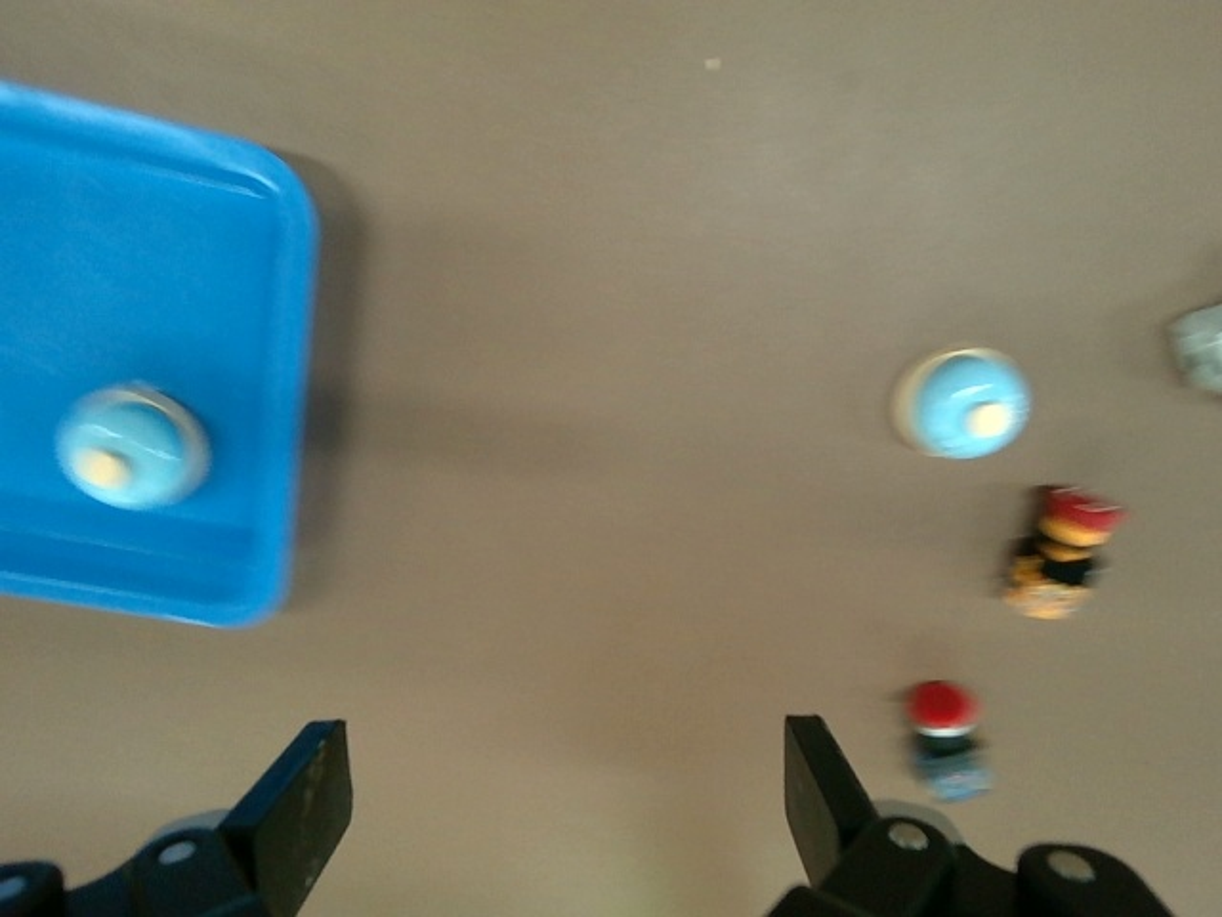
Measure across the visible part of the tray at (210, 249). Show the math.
Physical size ≈ 26.3 cm
Edges: (159, 121), (159, 618)
Size in pixels = 618 − 121 = 497 px
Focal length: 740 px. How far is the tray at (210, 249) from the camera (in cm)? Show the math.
Depth = focal length × physical size ÷ size in pixels = 740 × 26.3 ÷ 497 = 39.2 cm
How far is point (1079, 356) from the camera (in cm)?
42.7
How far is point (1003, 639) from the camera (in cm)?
48.8
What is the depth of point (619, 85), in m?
0.368
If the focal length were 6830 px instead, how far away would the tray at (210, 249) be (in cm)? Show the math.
Depth = focal length × physical size ÷ size in pixels = 6830 × 26.3 ÷ 497 = 361.4 cm
